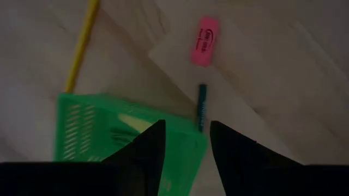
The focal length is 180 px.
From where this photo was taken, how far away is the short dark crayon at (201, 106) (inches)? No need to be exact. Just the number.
8
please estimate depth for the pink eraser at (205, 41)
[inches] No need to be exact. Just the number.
8
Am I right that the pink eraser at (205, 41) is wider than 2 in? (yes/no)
no
